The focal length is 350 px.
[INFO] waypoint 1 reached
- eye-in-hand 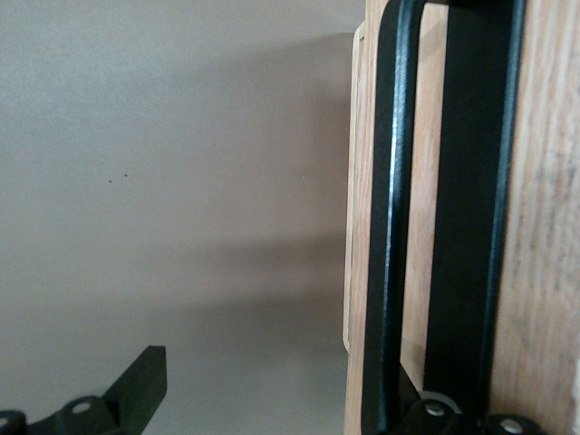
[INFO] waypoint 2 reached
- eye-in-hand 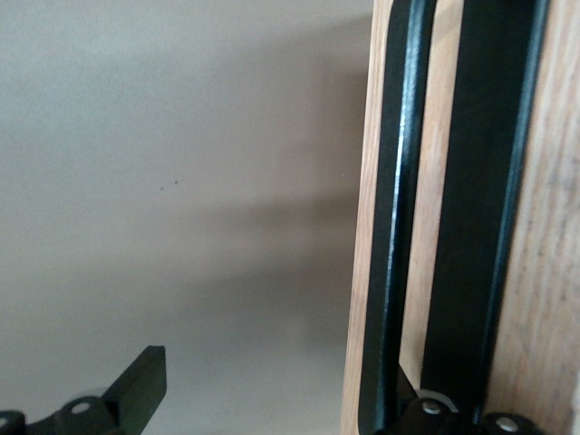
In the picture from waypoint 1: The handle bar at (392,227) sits 10.3 cm from the camera.
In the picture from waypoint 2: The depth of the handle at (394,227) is 10.4 cm.
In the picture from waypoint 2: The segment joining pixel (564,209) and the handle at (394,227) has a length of 4.3 cm.
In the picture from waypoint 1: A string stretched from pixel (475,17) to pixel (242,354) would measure 35.0 cm.
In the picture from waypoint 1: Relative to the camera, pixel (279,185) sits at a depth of 34.9 cm.
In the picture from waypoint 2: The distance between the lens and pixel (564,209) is 9.1 cm.
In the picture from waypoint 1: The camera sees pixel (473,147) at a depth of 10.9 cm.
